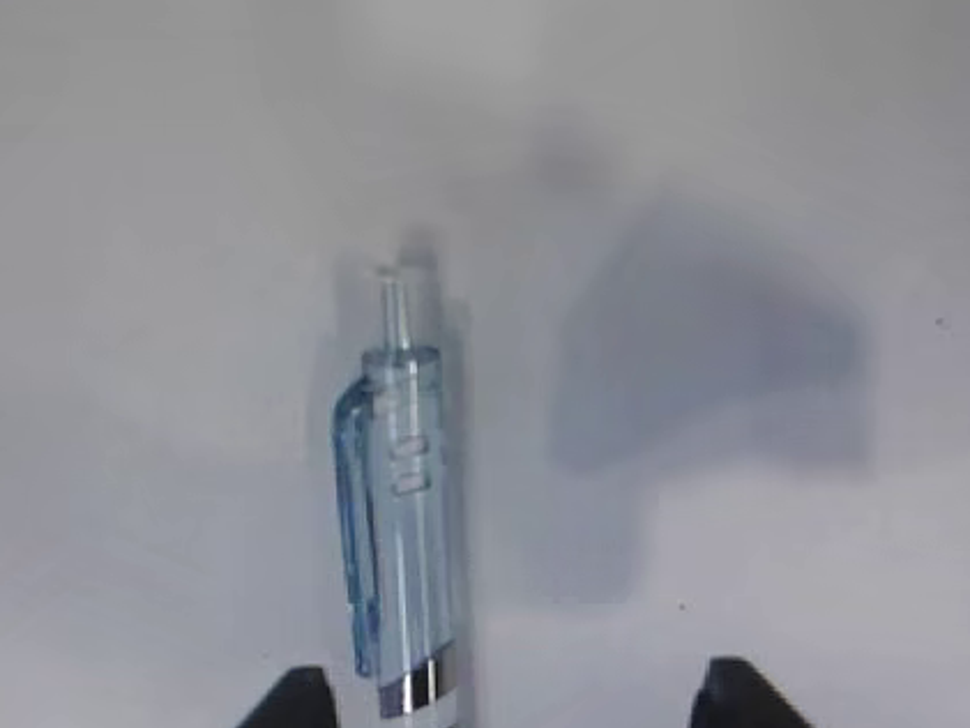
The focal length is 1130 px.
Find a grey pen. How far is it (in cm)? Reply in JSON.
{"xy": [390, 411], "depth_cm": 15.4}
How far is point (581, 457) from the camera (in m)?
0.16
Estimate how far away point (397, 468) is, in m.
0.15
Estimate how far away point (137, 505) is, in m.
0.17
